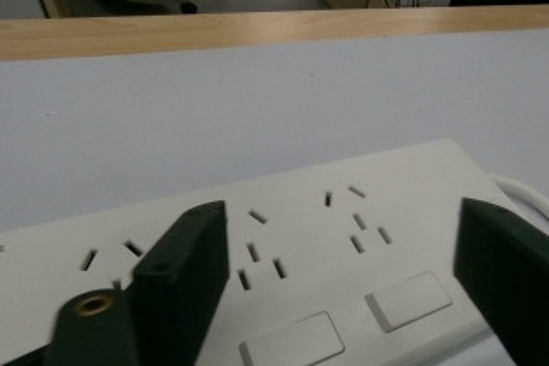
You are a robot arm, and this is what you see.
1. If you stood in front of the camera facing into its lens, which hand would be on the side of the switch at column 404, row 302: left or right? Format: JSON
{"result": "left"}
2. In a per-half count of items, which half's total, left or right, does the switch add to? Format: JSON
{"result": "right"}
